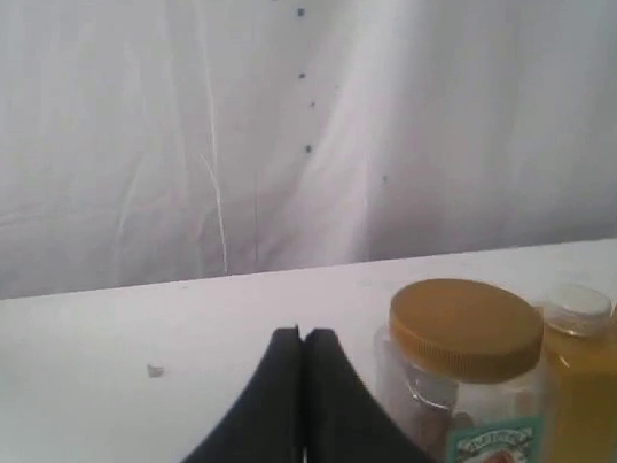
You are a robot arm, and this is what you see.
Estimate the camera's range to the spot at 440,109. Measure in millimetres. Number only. 802
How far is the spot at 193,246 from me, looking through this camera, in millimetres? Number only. 834
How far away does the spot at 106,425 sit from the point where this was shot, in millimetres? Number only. 492
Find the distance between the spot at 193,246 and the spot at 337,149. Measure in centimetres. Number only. 25.6
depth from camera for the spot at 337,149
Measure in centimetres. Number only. 81.1
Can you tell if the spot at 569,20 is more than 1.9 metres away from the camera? no
